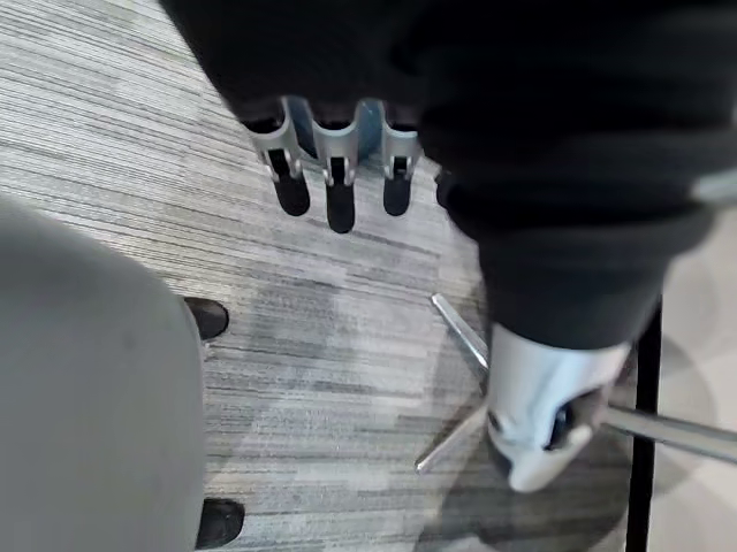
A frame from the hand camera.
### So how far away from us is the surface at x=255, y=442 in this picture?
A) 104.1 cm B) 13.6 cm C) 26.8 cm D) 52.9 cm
D

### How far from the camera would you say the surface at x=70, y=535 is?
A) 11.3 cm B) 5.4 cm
A

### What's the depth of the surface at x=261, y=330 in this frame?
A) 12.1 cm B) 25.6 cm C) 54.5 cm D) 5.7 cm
C

